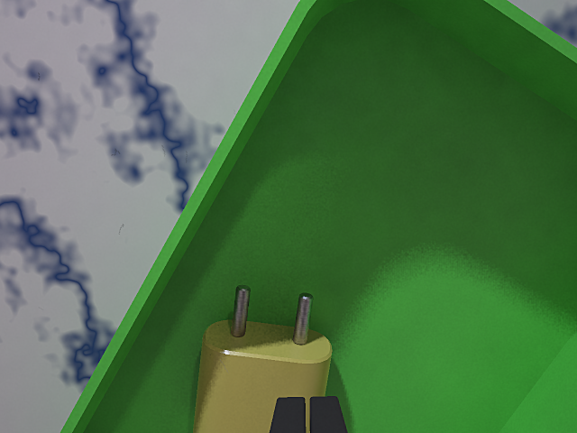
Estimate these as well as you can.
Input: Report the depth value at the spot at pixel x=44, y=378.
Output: 17.5 centimetres
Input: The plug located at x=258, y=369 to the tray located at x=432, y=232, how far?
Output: 6.8 centimetres
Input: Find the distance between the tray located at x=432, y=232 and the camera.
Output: 15.7 centimetres
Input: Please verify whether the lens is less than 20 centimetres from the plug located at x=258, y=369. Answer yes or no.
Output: yes
